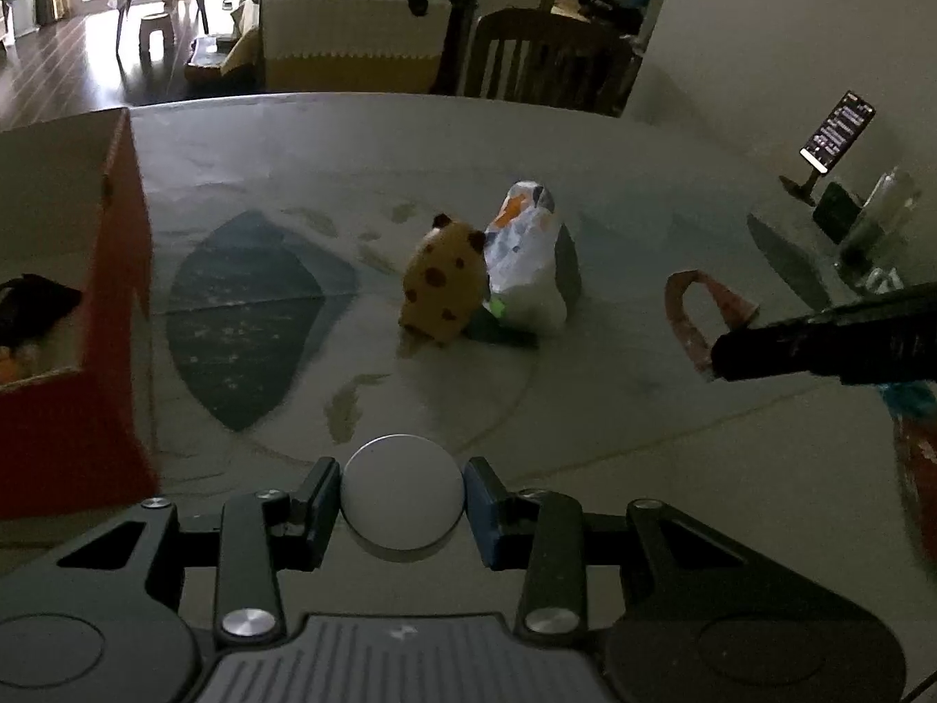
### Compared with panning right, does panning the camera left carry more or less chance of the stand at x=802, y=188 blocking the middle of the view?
less

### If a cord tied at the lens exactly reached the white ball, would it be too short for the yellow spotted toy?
yes

